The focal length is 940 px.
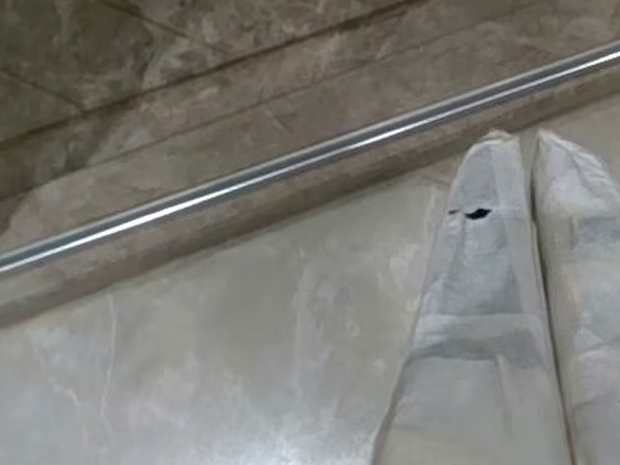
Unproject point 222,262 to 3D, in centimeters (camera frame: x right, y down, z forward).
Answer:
(-5.5, 1.8, 58.3)

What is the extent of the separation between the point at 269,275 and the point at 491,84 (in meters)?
0.18

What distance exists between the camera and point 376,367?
55.9 cm

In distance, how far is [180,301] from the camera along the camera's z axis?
1.899 feet

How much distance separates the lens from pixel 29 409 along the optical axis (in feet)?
1.87

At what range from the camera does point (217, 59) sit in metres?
0.61

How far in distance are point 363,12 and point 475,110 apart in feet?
0.34

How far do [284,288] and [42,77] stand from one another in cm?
20.4

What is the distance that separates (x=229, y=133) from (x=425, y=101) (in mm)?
122

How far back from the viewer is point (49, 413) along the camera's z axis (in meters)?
0.57

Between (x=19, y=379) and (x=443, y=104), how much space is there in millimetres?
299

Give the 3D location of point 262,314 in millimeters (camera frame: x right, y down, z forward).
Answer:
(-30, 49, 573)

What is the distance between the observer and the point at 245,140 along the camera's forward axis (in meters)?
0.58

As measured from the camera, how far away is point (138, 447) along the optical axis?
0.56 metres

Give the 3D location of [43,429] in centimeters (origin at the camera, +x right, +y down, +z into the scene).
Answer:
(-15.4, 11.3, 56.7)

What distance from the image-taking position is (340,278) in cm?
57.5

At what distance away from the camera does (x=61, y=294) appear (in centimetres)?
57.9
